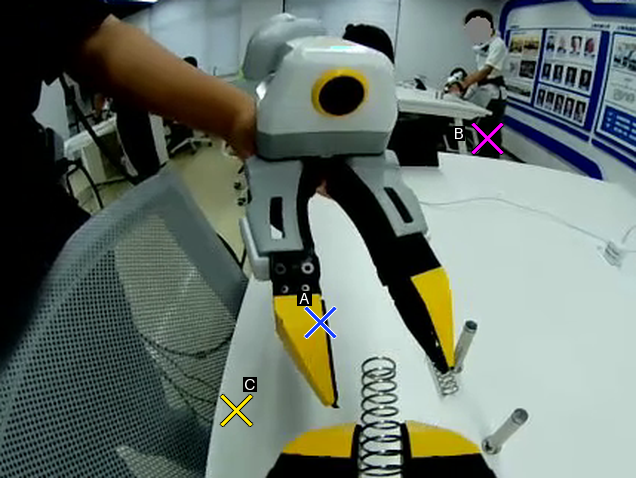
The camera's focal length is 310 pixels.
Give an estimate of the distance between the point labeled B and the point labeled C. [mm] 2643 mm.
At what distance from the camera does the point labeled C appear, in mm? 230 mm.
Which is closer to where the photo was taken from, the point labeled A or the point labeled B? The point labeled A.
